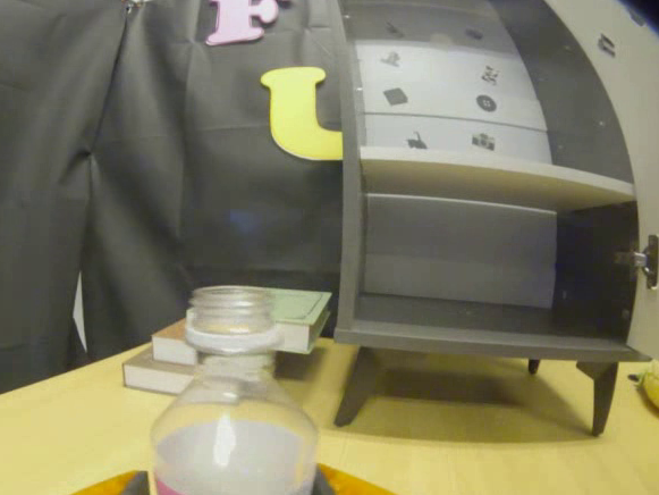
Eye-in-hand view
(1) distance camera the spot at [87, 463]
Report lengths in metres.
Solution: Around 0.238 metres
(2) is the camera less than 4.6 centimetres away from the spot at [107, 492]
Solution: No
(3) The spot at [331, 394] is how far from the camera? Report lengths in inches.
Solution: Around 20.2 inches
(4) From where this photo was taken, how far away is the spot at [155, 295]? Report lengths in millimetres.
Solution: Around 878 millimetres
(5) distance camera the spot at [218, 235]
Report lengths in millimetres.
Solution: Around 849 millimetres
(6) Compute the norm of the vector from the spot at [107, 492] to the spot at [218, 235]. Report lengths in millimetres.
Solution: Around 802 millimetres
